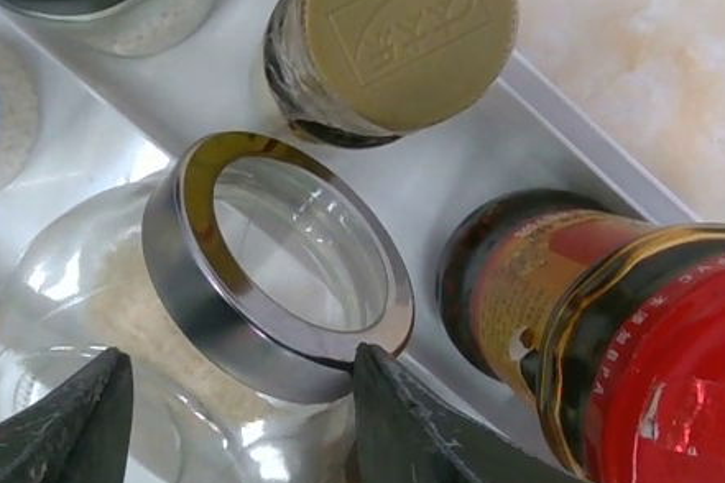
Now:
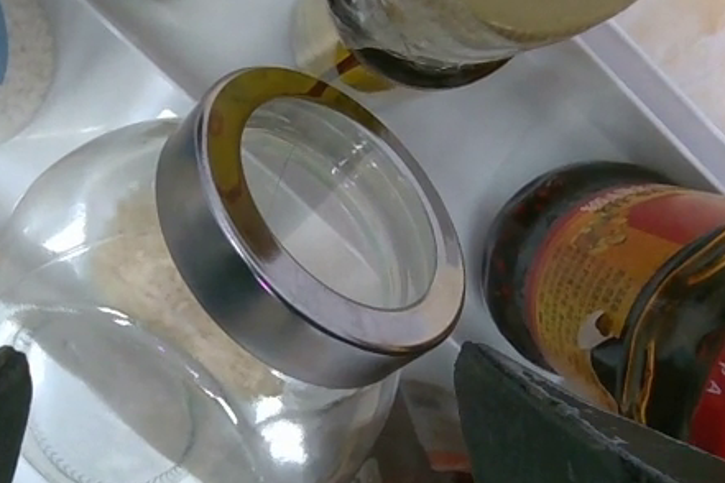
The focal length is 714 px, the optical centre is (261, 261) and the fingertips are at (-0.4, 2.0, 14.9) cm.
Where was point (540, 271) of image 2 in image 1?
[481, 291]
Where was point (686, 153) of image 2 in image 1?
[608, 181]
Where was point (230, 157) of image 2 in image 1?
[204, 212]
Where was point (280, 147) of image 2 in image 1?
[247, 198]
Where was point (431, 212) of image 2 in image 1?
[380, 247]
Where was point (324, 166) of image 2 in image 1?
[286, 213]
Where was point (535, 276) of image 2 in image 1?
[477, 296]
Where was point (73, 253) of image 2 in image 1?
[71, 302]
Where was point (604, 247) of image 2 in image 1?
[529, 269]
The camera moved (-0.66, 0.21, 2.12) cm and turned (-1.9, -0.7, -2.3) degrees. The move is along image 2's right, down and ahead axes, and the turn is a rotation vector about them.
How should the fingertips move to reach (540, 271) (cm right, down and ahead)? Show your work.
In image 1: (481, 291)
Lens distortion: small
With the camera's turn undone = (481, 291) rotated by (1.9, 0.7, 2.3) degrees = (489, 276)
Disparity in x = 489 - 540 = -51 px
Pixels from centre = 489 - 261 = 228 px
Depth = (focal length * move right - pixels from centre * move ahead) / disparity = (714 * (-0.66) - 228 * 2.12) / (-51) = (-471.24 - 483.36) / (-51) = -954.6 / (-51) = 18.7 cm
Right of the camera = (x - centre x) * depth / focal length = (540 - 261) * 18.7 / 714 = 7.3 cm
Down from the camera = (y - centre y) * depth / focal length = (271 - 261) * 18.7 / 714 = 0.3 cm
From the fingertips = (right, down, depth) - fingertips = (7.3, 0.3, 18.7) - (-0.4, 2.0, 14.9) = (7.7, -1.7, 3.8) cm
If I closed now, would that point be between the fingertips? no
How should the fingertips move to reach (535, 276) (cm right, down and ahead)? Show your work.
In image 1: (477, 296)
Lens distortion: small
With the camera's turn undone = (477, 296) rotated by (1.9, 0.7, 2.3) degrees = (485, 281)
Disparity in x = 485 - 535 = -50 px
Pixels from centre = 485 - 261 = 224 px
Depth = (focal length * move right - pixels from centre * move ahead) / disparity = (714 * (-0.66) - 224 * 2.12) / (-50) = (-471.24 - 474.88) / (-50) = -946.12 / (-50) = 18.9 cm
Right of the camera = (x - centre x) * depth / focal length = (535 - 261) * 18.9 / 714 = 7.3 cm
Down from the camera = (y - centre y) * depth / focal length = (276 - 261) * 18.9 / 714 = 0.4 cm
From the fingertips = (right, down, depth) - fingertips = (7.3, 0.4, 18.9) - (-0.4, 2.0, 14.9) = (7.7, -1.6, 4.0) cm
If I closed now, would that point be between the fingertips? no
